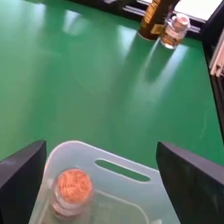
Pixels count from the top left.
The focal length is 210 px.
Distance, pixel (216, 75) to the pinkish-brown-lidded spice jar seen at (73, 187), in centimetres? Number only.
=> 39.7
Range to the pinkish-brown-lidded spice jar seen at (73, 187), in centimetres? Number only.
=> 17.8
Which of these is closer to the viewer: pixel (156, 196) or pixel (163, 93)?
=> pixel (156, 196)
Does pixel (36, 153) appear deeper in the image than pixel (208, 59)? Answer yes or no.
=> No
